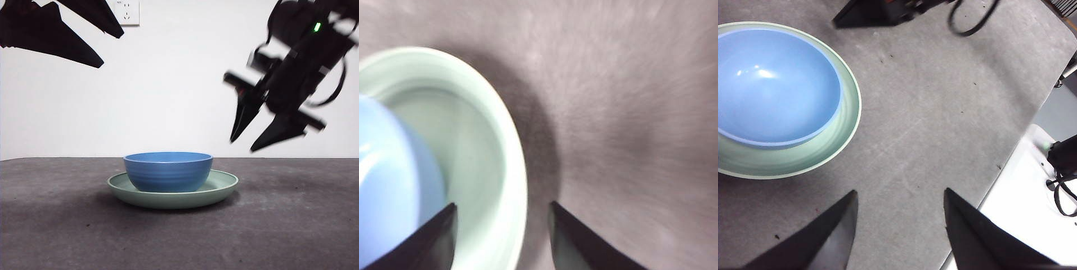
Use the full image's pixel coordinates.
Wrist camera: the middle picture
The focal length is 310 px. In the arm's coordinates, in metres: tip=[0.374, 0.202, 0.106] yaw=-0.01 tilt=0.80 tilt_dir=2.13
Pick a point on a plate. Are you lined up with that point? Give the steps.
Plate: pixel (482, 152)
Where the gripper would land if lowered vertically: (561, 218)
Offset right in the picture ≈ -0.043 m
Offset up in the picture ≈ 0.041 m
Picture right, in the arm's axes = (cos(yaw), sin(yaw)) = (cos(-0.01), sin(-0.01)) = (1.000, -0.010)
Picture up, in the arm's axes = (-sin(yaw), cos(yaw)) = (0.010, 1.000)
Move = offset right · picture right + offset up · picture up = -0.043 · (1.000, -0.010) + 0.041 · (0.010, 1.000) = (-0.043, 0.041) m
Target = tip + move = (0.374, 0.202) + (-0.043, 0.041) = (0.331, 0.243) m
Length of the move = √((-0.043)² + 0.041²) = 0.059 m
Lined up (within 0.02 m)? 0.059 ≥ 0.02, so no
